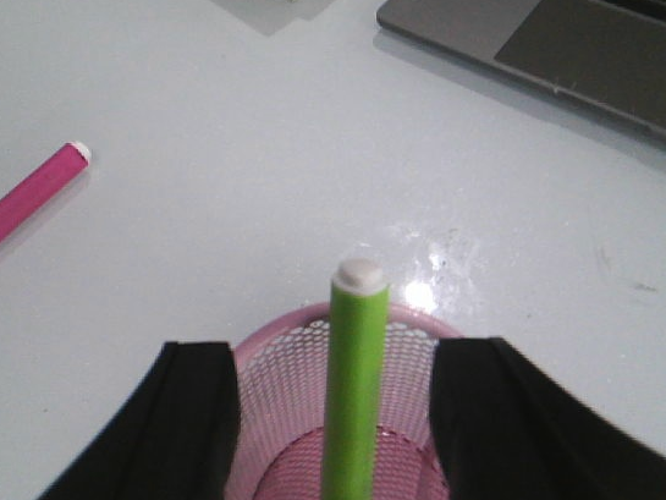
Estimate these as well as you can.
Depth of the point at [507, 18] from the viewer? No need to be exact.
about 38cm
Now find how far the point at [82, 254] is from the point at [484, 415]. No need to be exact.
about 26cm
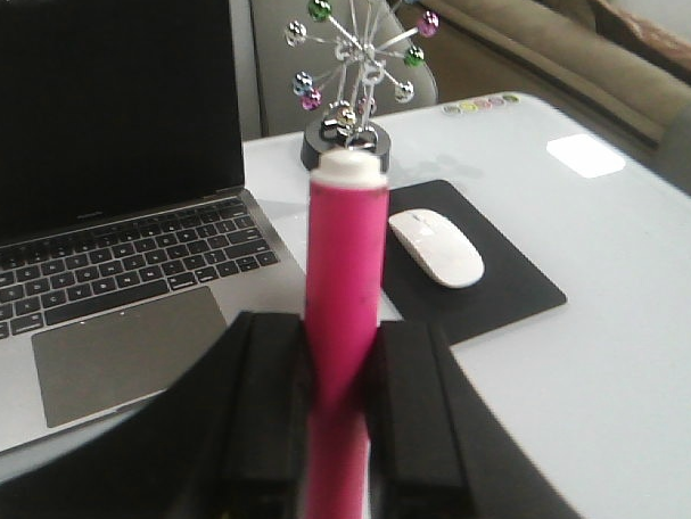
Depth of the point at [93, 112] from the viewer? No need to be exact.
about 47cm
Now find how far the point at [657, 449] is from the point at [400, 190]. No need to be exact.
about 34cm
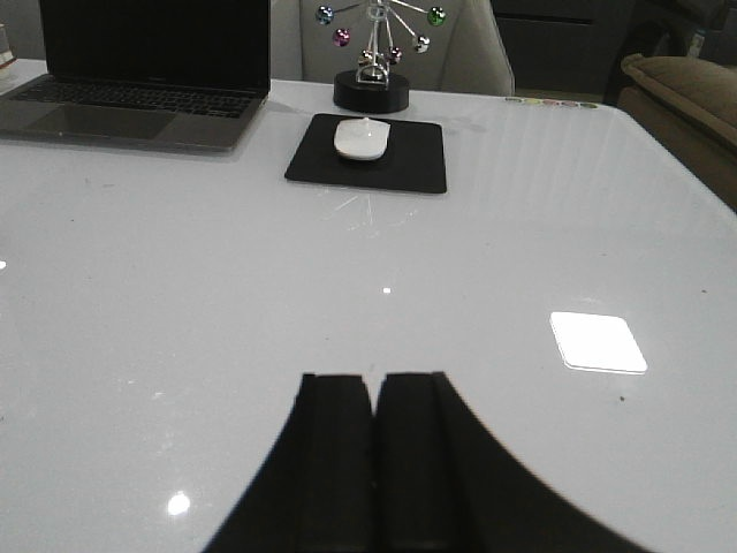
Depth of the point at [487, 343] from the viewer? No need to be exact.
about 37cm
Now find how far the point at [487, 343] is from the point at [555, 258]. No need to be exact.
about 14cm
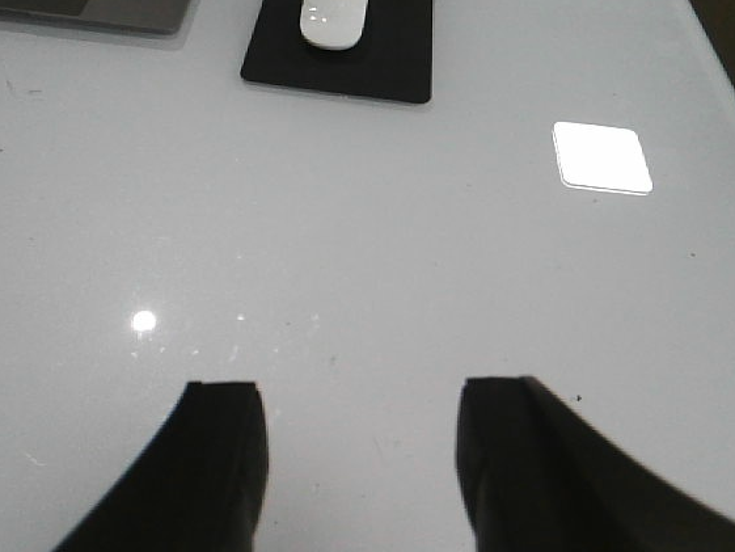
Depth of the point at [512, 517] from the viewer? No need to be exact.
about 9cm
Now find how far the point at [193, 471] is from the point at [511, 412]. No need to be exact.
about 5cm
